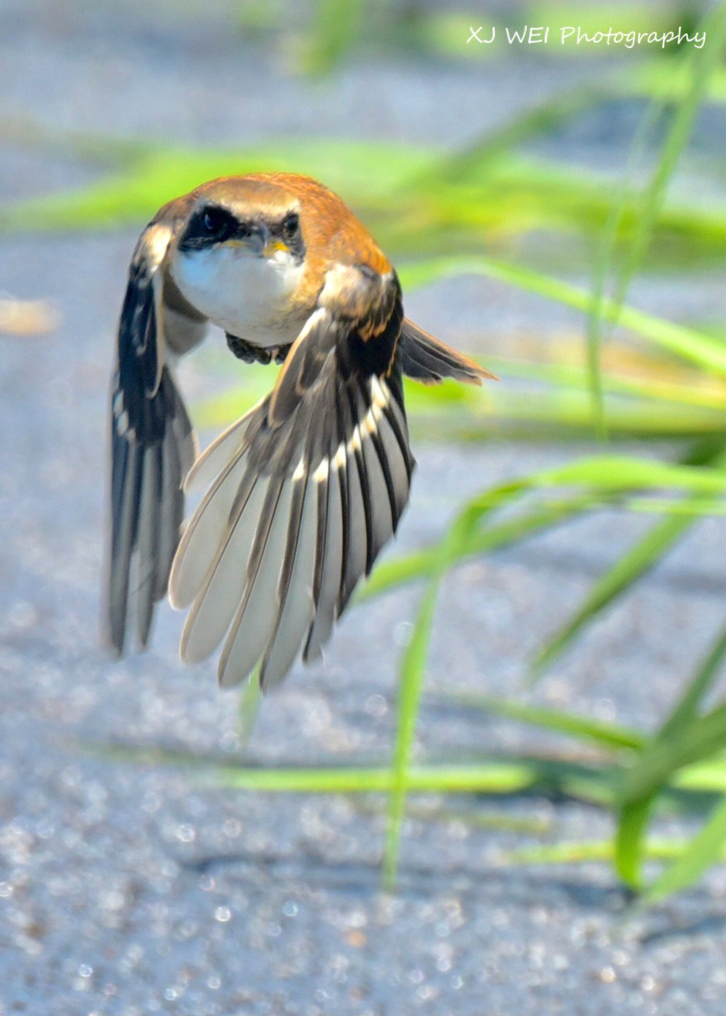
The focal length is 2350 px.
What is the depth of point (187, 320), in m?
0.543
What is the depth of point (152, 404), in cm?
55.3
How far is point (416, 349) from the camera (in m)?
0.552
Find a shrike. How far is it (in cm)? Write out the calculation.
Location: (286, 445)
Endpoints: (229, 685), (290, 177)
Span in pixels = √((290 - 229)² + (685 - 177)²) = 512 px
Physical span ≈ 11.0 cm
Depth = focal length · physical span / span in pixels = 2350 · 11.0 / 512 = 50.5 cm
